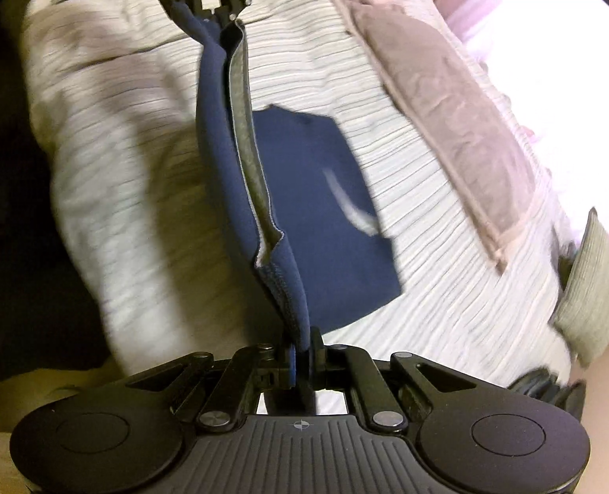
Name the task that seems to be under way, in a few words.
Handling or folding navy fabric
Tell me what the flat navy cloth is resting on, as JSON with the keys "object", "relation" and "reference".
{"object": "flat navy cloth", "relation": "on", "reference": "whitish ribbed bedspread"}
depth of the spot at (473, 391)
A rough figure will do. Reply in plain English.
I'd say 6 centimetres.
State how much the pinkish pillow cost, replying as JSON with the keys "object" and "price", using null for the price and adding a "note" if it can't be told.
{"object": "pinkish pillow", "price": null, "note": "can't tell the price from the photo"}
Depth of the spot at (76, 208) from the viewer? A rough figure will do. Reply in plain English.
Approximately 28 centimetres.
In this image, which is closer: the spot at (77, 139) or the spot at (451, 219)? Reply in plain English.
Closer: the spot at (77, 139)
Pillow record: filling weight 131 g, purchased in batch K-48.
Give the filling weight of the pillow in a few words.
131 g
